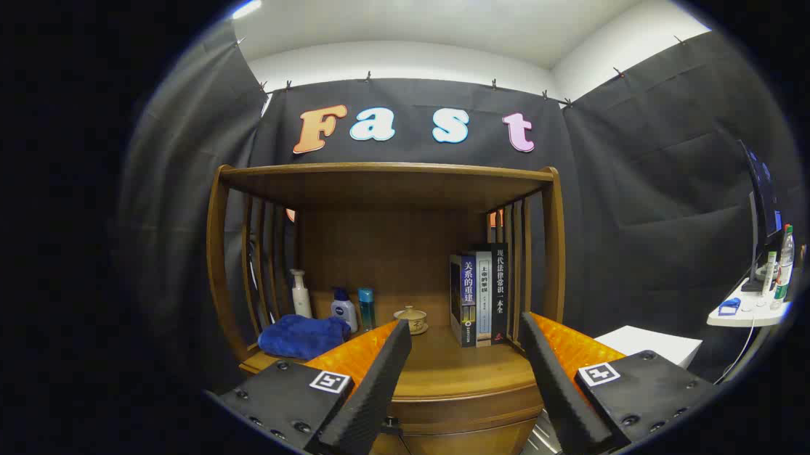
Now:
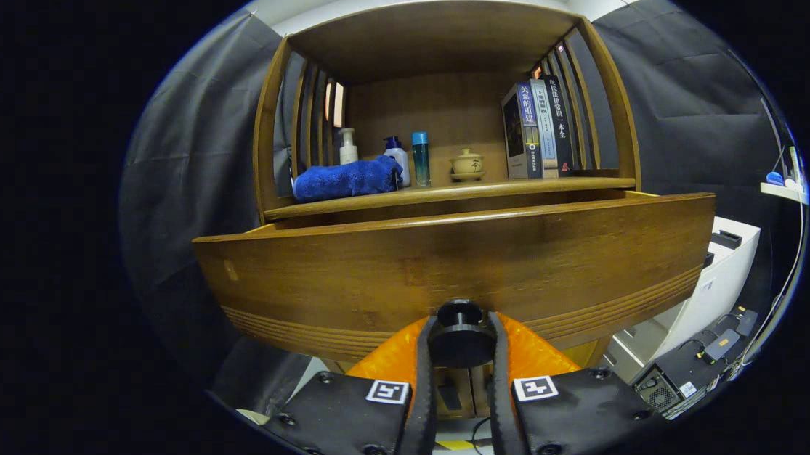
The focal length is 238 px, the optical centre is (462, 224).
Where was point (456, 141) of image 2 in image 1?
[402, 292]
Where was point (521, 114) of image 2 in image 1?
[461, 290]
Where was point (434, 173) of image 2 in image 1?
[380, 318]
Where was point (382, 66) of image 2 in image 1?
[333, 202]
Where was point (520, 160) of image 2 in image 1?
[458, 326]
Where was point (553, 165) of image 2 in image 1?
[487, 337]
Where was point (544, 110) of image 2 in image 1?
[485, 289]
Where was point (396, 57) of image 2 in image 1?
[346, 199]
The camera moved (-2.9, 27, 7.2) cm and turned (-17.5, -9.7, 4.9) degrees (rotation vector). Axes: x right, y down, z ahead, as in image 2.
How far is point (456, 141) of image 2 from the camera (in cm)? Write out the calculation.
In image 1: (402, 292)
Lens distortion: too large to triangulate
Depth by eye ≈ 60.6 cm
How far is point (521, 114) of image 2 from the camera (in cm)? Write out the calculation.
In image 1: (461, 290)
Lens distortion: too large to triangulate
Depth by eye ≈ 44.1 cm
